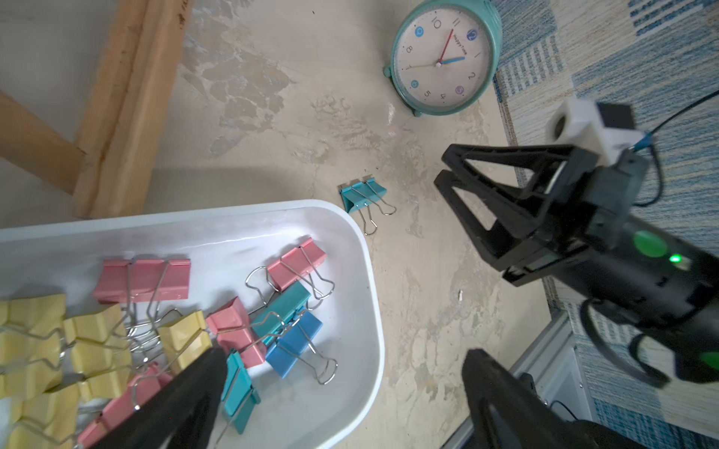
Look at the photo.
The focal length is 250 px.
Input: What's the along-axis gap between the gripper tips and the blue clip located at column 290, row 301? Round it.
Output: Approximately 0.10 meters.
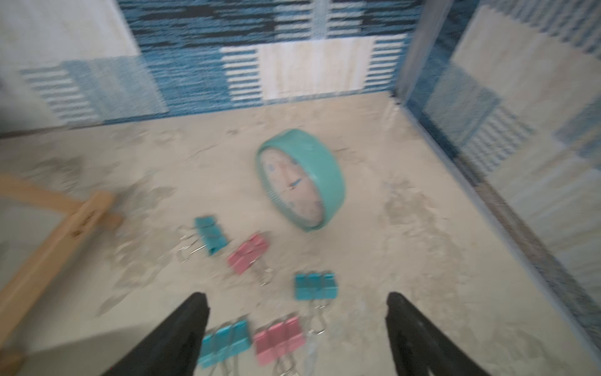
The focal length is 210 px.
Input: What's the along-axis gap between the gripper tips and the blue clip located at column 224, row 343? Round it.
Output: Approximately 0.07 meters.
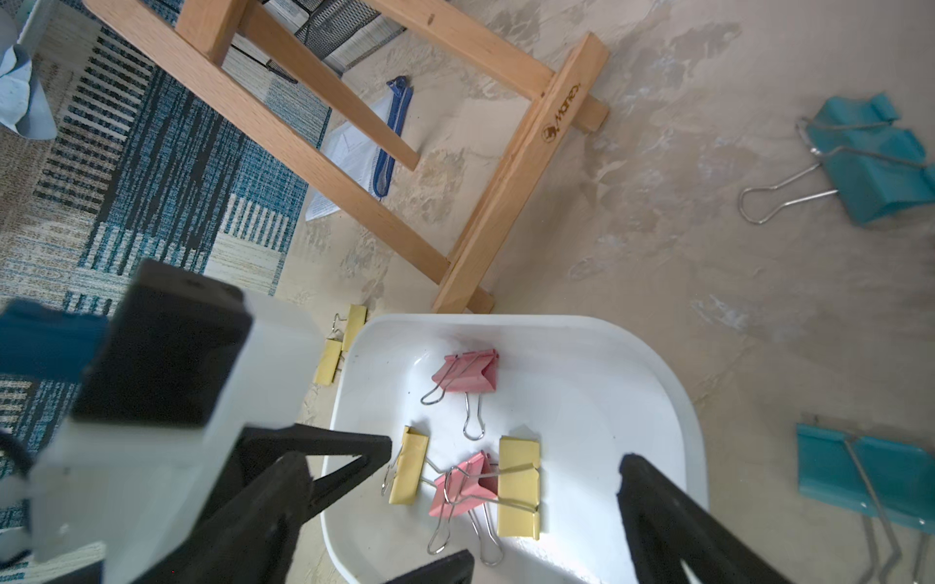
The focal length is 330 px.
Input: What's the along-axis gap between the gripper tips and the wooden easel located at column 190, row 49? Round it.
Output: Approximately 0.14 meters.
